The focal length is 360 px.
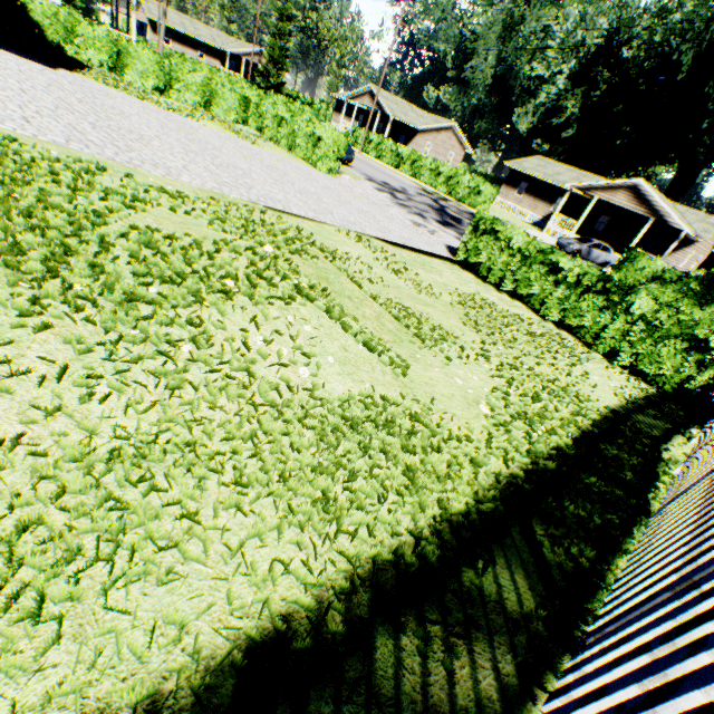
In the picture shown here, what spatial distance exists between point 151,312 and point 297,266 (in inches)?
83.7

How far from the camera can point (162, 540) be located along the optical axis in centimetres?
173

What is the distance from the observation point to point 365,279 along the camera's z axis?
670 cm

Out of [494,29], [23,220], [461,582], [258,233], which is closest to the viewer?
[461,582]

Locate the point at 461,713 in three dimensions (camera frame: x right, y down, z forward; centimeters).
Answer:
(48, 165, 166)

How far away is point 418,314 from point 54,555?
5.55 metres

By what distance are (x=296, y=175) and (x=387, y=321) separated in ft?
36.8

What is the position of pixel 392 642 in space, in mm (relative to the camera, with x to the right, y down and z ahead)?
(175, 1423, 1782)

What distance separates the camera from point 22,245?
2523 mm

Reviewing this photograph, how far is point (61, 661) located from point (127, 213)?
3.69 meters

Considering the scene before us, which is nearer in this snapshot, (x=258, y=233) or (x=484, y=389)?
(x=484, y=389)

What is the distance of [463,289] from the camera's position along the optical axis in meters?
10.2

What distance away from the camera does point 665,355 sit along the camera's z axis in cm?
938

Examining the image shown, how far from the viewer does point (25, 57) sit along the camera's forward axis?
34.7 ft

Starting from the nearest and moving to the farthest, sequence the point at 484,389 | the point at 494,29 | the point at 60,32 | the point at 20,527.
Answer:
the point at 20,527, the point at 484,389, the point at 60,32, the point at 494,29

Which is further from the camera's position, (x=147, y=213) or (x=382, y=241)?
(x=382, y=241)

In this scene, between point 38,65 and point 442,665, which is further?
point 38,65

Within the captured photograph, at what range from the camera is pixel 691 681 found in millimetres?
1124

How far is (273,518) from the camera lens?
2.06 meters

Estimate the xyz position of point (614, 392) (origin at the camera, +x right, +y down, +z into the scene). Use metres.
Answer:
(5.59, 0.76, 7.75)

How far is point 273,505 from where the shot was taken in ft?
6.96

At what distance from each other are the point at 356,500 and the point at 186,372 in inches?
56.7

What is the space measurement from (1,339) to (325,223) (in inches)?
318
